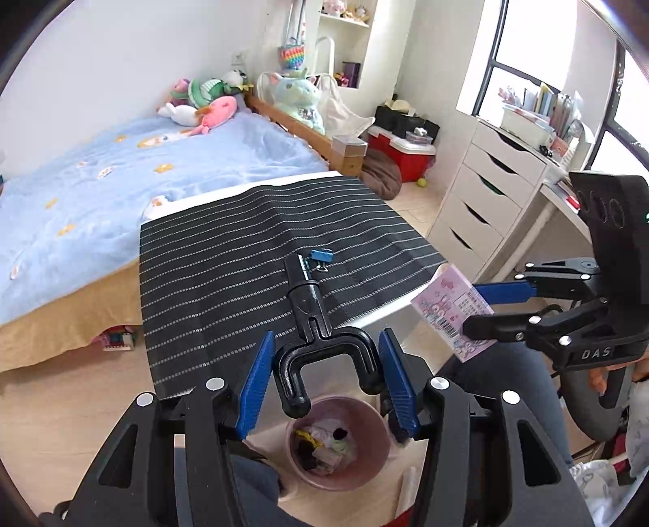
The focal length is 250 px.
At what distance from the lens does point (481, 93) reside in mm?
1157

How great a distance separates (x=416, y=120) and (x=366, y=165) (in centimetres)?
48.0

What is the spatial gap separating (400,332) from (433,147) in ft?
5.183

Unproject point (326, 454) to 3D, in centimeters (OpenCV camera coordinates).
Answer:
(-0.3, 44.5, 50.5)

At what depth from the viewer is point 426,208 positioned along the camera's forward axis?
145.6cm

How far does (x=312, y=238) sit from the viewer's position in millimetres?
355

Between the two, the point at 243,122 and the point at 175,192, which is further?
the point at 243,122

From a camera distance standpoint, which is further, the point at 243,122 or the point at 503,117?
the point at 243,122

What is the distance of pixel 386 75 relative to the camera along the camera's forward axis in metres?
1.281

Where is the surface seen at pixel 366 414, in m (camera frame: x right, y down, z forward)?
(0.085, 0.305, 0.480)

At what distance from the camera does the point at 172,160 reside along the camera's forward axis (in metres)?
0.659

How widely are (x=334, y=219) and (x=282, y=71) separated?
121.4 centimetres

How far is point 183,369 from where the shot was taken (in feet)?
0.673

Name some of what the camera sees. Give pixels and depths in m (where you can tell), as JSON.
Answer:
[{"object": "package", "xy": [452, 312], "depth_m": 0.148}, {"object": "pink trash bin", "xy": [338, 444], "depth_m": 0.534}, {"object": "blue cover", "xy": [121, 174]}]

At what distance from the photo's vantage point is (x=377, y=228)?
388 millimetres

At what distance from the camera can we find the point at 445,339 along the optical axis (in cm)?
15.3

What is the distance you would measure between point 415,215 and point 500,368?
1.255 metres

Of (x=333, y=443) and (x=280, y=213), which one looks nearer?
(x=280, y=213)
